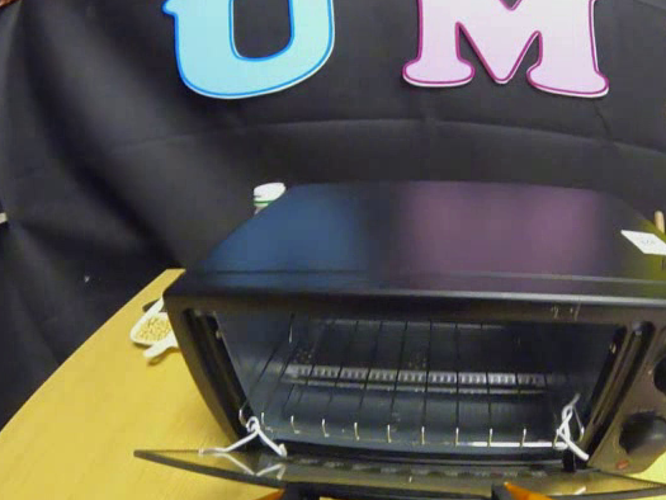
Q: How far is the spot at (x=528, y=123) from where the picture was taken? No need to be exact.
A: 26 inches
Q: Do you think the spot at (x=195, y=147) or the black toaster oven located at (x=453, y=235) is closer to the camera?
A: the black toaster oven located at (x=453, y=235)
Q: How far is the spot at (x=585, y=428) from me, looking through this camera? No need to be exact.
A: 8 inches
Q: Estimate depth: the spot at (x=585, y=461). No need to be exact.
A: 9 inches
